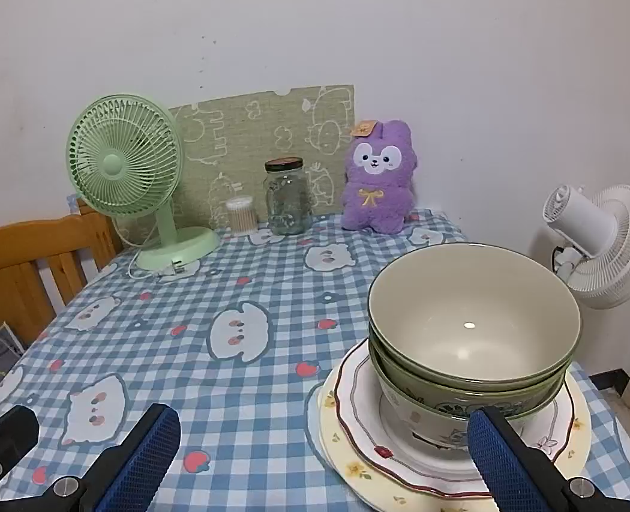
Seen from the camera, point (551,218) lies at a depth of 64 cm.
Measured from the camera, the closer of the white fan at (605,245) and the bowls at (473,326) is the bowls.
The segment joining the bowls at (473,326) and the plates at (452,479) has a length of 11 cm.
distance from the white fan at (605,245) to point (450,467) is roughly 66 cm
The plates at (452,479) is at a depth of 17 cm.
